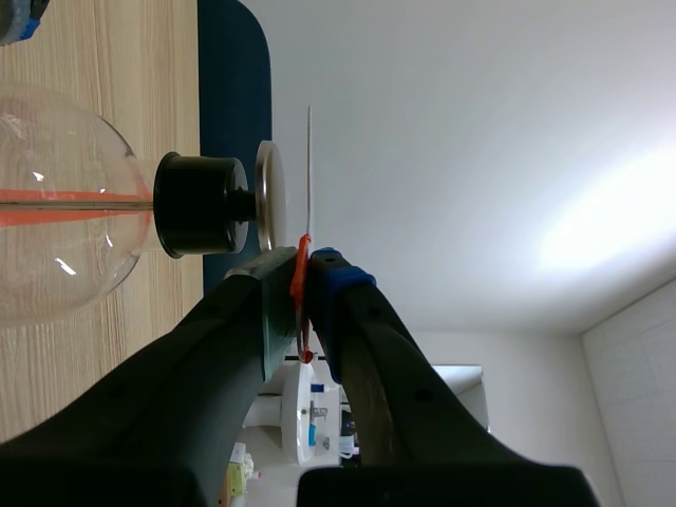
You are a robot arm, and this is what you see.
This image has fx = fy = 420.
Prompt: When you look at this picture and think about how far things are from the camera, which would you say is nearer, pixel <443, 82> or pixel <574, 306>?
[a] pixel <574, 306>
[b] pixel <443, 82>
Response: b

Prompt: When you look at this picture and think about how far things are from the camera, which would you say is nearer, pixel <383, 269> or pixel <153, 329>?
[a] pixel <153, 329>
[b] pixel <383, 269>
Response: a

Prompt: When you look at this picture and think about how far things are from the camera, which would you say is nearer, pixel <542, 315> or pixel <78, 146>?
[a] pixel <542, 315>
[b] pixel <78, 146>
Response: b

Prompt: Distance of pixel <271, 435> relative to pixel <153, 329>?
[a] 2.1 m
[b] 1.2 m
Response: a

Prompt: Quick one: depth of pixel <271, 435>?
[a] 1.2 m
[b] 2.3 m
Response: b

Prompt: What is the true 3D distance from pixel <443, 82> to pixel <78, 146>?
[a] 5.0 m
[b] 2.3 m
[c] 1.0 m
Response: c

